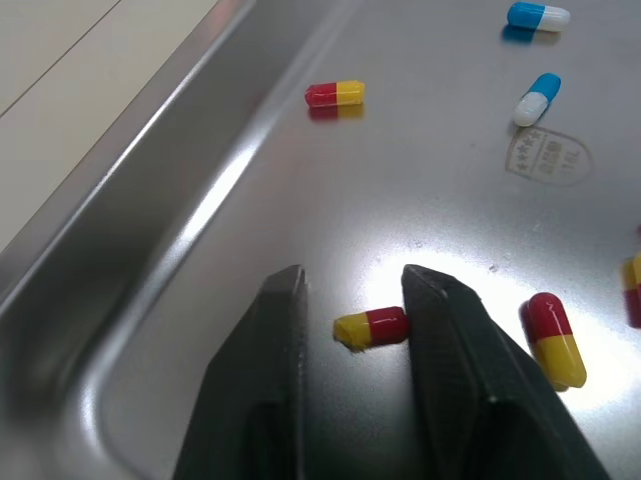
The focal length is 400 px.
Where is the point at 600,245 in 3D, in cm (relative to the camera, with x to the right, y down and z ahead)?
(7.5, 0.1, 10.5)

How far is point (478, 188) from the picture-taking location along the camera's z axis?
0.383 ft

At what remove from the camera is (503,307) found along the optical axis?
101 millimetres

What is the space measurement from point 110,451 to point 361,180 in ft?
0.316

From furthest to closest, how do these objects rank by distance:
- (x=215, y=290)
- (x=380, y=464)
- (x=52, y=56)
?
(x=52, y=56) → (x=215, y=290) → (x=380, y=464)

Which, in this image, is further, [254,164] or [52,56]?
[52,56]

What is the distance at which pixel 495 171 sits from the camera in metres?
0.119

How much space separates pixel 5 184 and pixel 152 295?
83 mm

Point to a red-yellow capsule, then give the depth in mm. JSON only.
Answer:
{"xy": [372, 326], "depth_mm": 98}

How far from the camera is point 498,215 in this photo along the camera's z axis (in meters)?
0.112

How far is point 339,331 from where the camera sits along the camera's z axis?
0.101 metres

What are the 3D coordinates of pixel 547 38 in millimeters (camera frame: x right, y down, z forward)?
(81, -74, 141)

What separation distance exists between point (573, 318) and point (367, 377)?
54 millimetres

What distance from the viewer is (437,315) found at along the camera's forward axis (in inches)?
2.99

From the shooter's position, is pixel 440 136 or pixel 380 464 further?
pixel 440 136

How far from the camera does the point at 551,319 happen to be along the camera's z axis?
9.3 centimetres

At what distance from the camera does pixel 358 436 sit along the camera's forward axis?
0.296 ft

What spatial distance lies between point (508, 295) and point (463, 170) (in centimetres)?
4.0
